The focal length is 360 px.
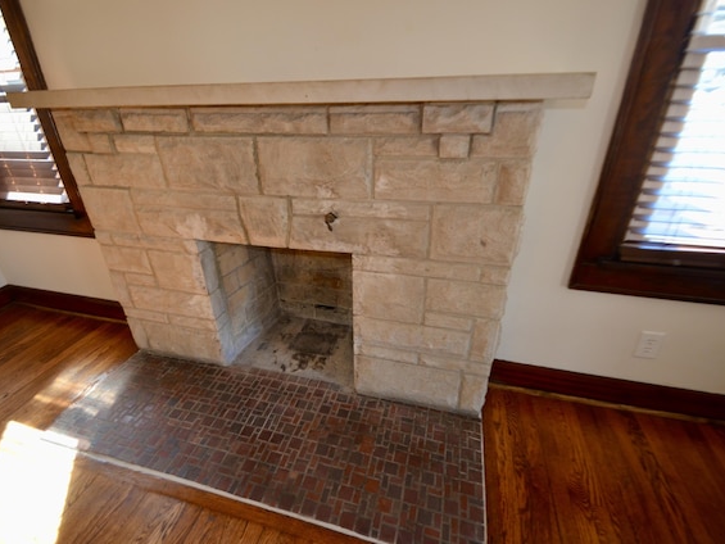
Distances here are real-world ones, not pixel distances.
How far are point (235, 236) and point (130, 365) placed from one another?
3.35 feet

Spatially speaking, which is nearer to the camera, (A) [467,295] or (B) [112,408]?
(A) [467,295]

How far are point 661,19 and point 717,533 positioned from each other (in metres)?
1.63

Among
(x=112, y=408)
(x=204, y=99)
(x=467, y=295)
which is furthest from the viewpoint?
(x=112, y=408)

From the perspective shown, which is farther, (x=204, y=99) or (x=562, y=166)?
(x=562, y=166)

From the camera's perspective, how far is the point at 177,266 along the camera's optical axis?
1631mm

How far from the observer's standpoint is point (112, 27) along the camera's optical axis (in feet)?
4.75

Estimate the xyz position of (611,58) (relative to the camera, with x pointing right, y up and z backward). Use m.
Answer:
(0.80, 0.69, -1.20)

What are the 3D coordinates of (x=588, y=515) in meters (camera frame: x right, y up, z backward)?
(0.77, -0.83, -1.27)

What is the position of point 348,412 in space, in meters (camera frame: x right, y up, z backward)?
(-0.07, -0.62, -1.59)

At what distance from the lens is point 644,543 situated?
1.19 m

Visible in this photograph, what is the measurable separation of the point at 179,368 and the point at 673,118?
229 cm

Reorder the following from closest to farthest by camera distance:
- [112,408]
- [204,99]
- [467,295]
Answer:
[204,99] < [467,295] < [112,408]

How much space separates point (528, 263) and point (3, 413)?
8.13 feet

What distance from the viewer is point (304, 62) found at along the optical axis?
134 centimetres

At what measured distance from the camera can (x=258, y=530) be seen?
1177mm

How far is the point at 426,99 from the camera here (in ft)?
3.32

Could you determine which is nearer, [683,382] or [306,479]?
[306,479]

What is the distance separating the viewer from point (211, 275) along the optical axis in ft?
5.51

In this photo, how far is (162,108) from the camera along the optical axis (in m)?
1.32

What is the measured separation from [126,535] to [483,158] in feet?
5.54

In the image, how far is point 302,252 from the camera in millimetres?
2016

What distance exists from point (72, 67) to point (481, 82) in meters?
1.81
